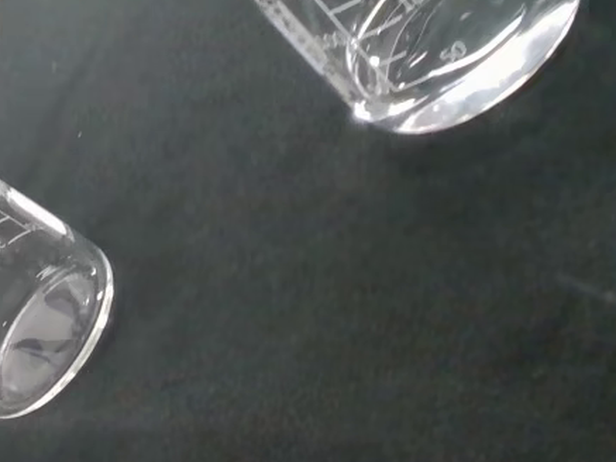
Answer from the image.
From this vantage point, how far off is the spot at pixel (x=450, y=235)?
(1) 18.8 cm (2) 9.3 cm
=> (1)
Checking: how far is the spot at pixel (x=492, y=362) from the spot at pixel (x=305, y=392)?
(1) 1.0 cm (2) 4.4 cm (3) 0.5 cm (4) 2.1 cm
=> (2)
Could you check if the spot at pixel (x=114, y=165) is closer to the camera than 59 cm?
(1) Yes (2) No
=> (1)
